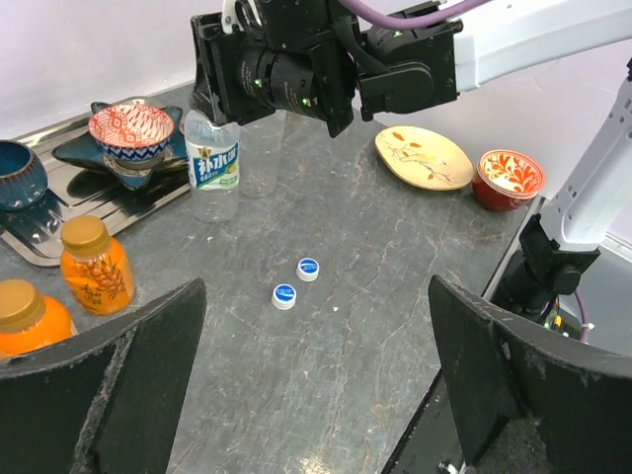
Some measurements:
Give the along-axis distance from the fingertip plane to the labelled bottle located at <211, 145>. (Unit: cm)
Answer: 29.4 centimetres
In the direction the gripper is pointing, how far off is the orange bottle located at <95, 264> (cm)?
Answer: 14.7 centimetres
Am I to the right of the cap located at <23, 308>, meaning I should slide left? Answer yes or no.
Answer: yes
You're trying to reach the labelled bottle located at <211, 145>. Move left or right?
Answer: left
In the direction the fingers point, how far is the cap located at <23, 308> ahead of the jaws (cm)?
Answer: 7.6 centimetres
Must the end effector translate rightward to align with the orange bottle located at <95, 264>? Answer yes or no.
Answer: no
